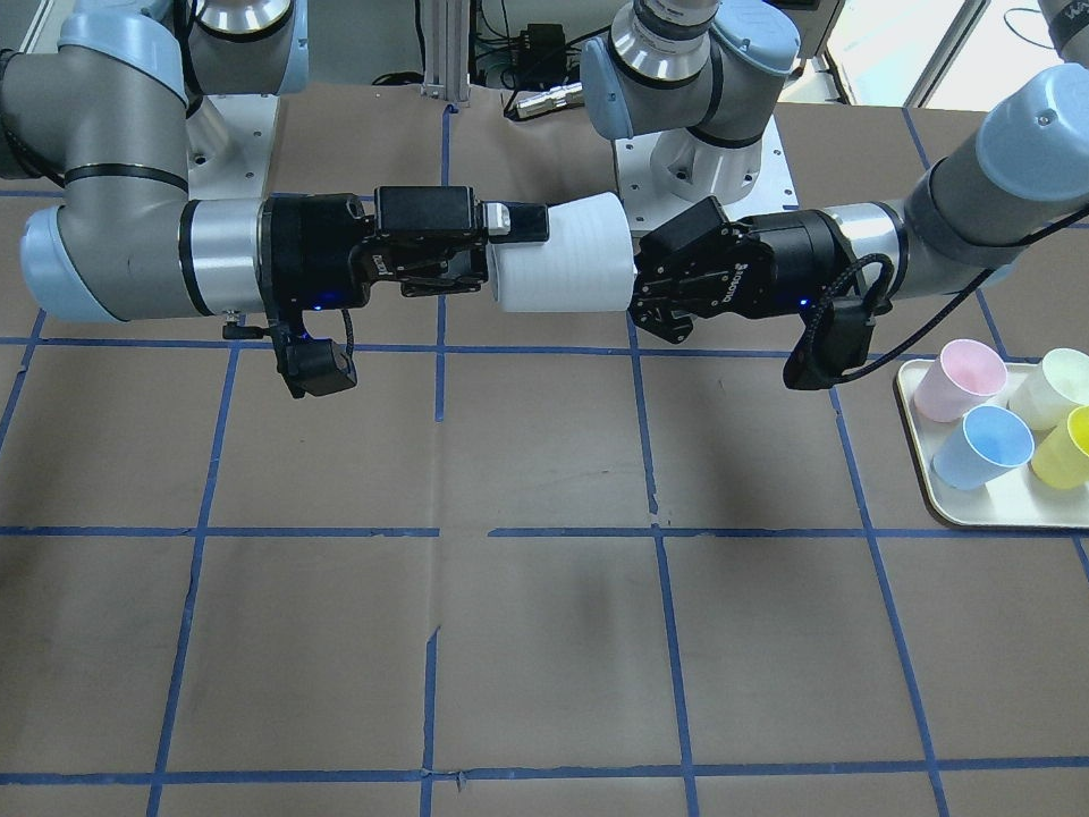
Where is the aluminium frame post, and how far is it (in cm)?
(445, 23), 109.0 cm
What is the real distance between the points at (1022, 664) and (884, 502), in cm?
20.5
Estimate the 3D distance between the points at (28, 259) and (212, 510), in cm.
41.4
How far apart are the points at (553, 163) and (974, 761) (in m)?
0.873
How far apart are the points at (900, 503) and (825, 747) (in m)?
0.294
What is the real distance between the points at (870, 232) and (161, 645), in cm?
72.8
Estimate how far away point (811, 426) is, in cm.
94.2
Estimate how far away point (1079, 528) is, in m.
0.886
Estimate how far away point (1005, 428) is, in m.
0.873
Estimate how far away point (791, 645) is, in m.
0.811
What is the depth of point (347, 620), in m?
0.801
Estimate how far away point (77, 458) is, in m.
0.873
